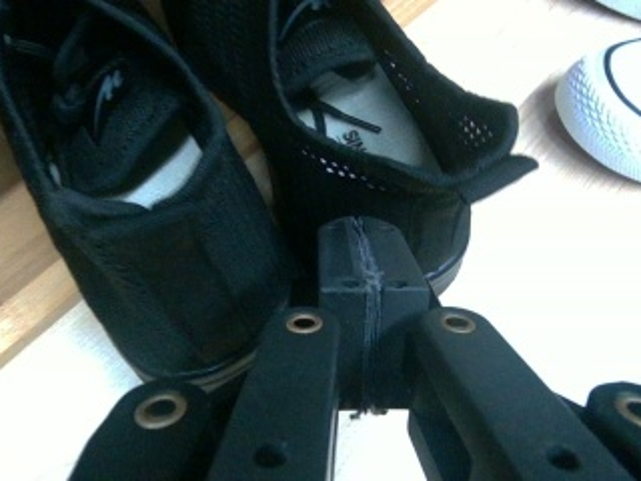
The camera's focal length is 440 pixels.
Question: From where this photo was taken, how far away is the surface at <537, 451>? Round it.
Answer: 2 in

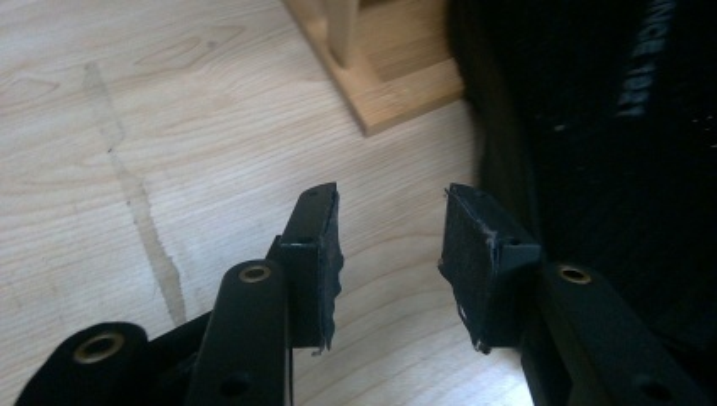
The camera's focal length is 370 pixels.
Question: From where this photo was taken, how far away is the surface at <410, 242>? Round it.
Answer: 7 in

